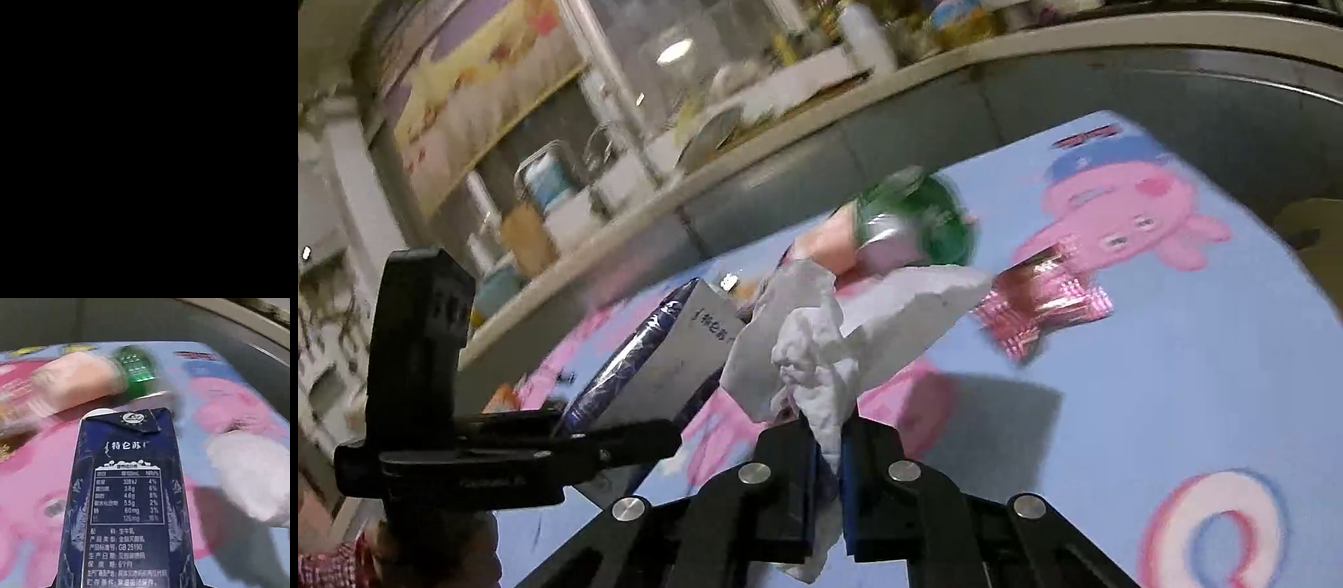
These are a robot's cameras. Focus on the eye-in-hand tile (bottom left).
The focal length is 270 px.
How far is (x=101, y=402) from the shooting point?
303 millimetres

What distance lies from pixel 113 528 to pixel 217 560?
0.147m

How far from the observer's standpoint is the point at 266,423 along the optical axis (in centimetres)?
38.0

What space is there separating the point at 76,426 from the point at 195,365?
27.8cm

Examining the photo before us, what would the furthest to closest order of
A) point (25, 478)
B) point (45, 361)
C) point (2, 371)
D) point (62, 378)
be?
point (45, 361), point (2, 371), point (62, 378), point (25, 478)

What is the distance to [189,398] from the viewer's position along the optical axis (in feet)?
1.199

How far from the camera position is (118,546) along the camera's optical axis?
7.7 centimetres

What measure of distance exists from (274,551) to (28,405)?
290mm

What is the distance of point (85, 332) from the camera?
90.7 cm

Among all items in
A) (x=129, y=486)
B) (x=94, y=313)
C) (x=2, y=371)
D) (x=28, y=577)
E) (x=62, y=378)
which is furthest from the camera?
(x=94, y=313)

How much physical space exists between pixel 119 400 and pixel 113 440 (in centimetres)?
21.3

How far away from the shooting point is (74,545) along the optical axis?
0.078 m

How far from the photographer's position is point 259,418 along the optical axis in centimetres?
38.2

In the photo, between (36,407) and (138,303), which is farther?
(138,303)

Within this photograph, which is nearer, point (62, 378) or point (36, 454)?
point (36, 454)

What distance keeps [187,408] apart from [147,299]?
545 mm

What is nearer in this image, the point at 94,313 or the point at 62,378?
the point at 62,378

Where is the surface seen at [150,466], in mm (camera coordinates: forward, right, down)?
(99, 2, 9)

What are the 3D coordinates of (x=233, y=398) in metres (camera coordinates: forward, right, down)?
(0.403, 0.137, -0.073)

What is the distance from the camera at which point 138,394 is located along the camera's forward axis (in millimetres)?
251

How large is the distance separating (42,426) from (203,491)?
168 millimetres

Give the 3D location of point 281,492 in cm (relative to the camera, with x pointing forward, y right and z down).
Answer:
(13.5, 7.7, 2.5)

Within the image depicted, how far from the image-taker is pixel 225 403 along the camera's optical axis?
0.385m
